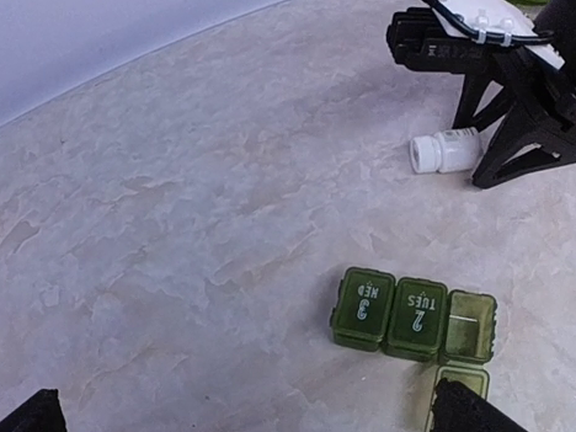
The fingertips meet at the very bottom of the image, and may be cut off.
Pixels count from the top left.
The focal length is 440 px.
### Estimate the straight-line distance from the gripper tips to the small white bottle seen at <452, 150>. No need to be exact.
245 mm.

